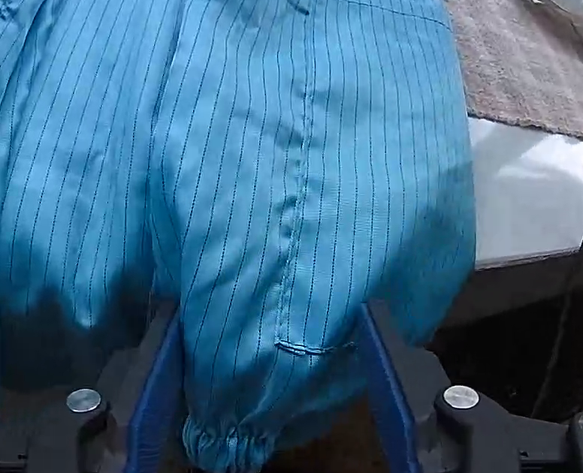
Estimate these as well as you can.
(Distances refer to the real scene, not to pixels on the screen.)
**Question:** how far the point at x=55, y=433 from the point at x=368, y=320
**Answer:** 0.072 m

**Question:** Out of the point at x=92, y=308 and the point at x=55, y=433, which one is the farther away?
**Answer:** The point at x=92, y=308

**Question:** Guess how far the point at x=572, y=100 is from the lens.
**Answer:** 0.262 m

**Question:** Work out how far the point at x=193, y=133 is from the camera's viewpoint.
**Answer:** 0.116 m

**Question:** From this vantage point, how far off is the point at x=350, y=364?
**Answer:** 0.123 m

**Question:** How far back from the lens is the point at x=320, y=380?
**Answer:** 0.119 m

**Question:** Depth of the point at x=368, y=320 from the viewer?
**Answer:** 0.107 m

